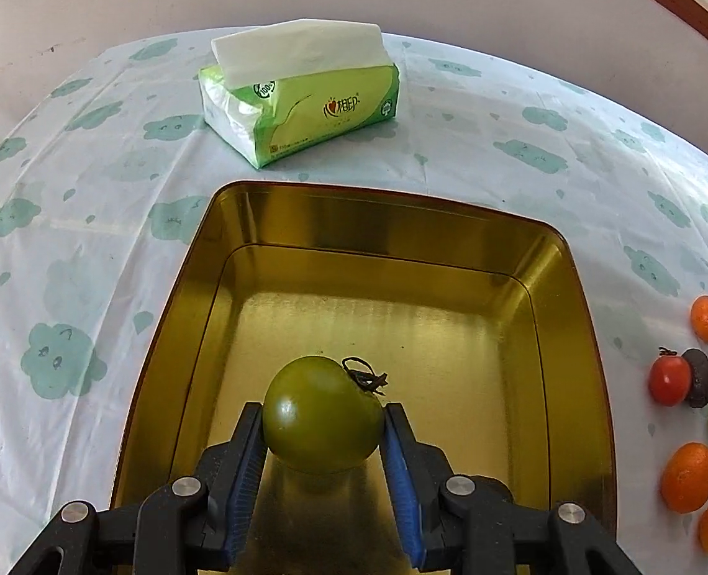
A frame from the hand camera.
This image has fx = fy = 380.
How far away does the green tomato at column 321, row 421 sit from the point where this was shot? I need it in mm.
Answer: Approximately 104 mm
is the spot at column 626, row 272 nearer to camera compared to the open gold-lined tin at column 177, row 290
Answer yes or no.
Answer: No
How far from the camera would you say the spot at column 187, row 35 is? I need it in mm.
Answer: Approximately 426 mm
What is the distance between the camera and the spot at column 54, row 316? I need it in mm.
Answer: Approximately 175 mm
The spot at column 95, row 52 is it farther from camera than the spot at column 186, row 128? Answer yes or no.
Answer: Yes
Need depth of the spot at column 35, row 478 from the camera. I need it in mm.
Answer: Approximately 122 mm
